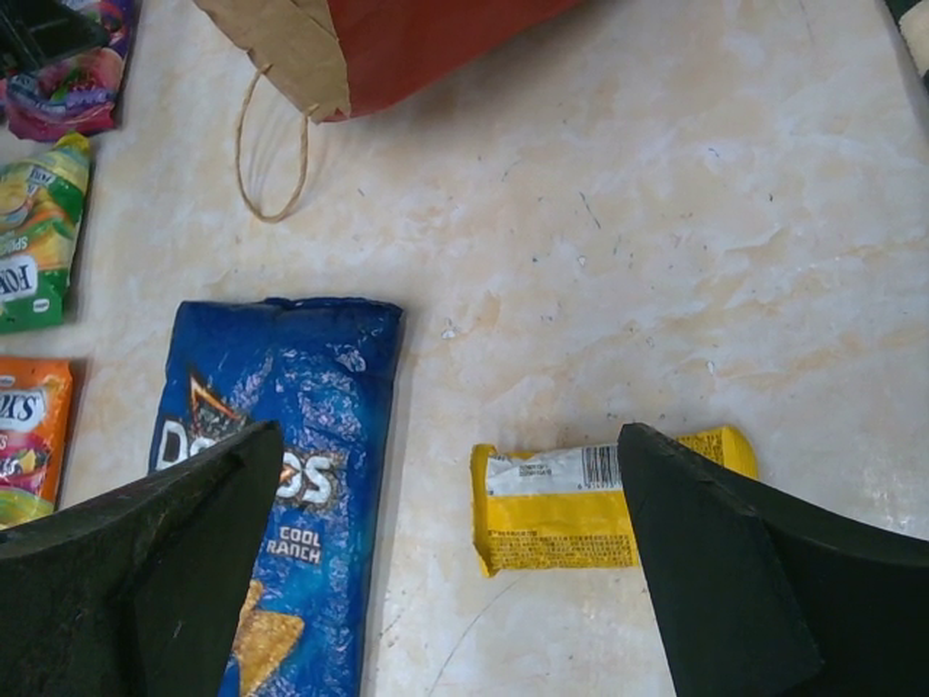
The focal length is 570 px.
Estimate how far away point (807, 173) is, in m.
0.26
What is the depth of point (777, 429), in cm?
24.9
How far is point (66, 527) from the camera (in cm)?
7.8
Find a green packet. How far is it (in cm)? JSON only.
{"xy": [44, 188], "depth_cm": 46.8}
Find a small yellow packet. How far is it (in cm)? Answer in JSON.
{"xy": [549, 508], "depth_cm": 26.3}
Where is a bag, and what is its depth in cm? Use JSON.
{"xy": [308, 366], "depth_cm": 31.7}
